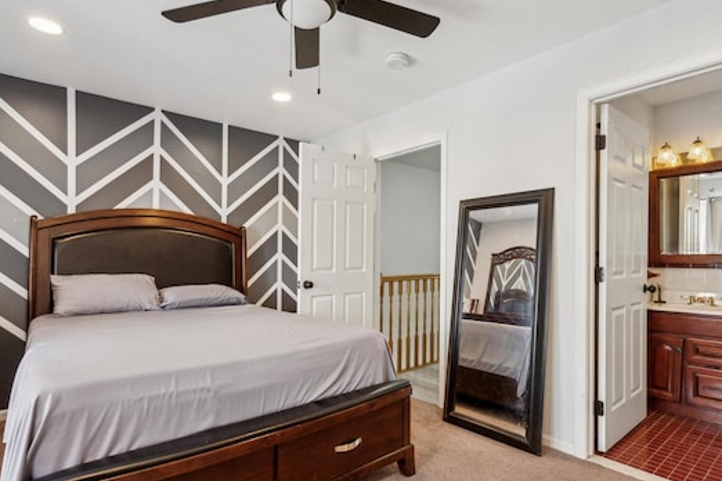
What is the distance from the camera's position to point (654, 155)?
3.72 meters

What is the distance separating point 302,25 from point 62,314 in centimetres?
252

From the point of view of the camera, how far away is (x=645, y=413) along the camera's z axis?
9.98 feet

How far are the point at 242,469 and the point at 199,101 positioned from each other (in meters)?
3.01

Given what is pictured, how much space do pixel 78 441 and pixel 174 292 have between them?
6.98 ft

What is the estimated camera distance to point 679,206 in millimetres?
3566

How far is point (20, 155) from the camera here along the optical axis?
10.4ft

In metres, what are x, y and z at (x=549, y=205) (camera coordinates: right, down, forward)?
(1.18, -0.21, 2.63)

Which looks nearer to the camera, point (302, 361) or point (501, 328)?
point (302, 361)

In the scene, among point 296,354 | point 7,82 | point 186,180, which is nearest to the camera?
point 296,354

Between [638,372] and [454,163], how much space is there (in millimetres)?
1983

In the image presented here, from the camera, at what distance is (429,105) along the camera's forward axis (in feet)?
11.4

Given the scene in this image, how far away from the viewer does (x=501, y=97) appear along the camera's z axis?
2981 millimetres

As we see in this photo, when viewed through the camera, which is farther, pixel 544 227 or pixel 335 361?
pixel 544 227

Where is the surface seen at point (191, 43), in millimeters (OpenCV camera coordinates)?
(-1038, -1204, 2669)

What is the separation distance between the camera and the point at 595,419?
249 cm

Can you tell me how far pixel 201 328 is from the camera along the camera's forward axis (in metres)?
2.34

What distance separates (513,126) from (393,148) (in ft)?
3.83

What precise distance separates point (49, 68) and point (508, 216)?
3340 mm

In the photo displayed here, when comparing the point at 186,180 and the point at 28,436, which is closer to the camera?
the point at 28,436

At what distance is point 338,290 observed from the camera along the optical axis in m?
3.77

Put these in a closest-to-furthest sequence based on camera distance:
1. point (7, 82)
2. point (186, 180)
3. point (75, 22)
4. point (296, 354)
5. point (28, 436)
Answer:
point (28, 436) → point (296, 354) → point (75, 22) → point (7, 82) → point (186, 180)

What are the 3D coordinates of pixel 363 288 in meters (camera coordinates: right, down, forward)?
(0.02, 0.45, 3.94)
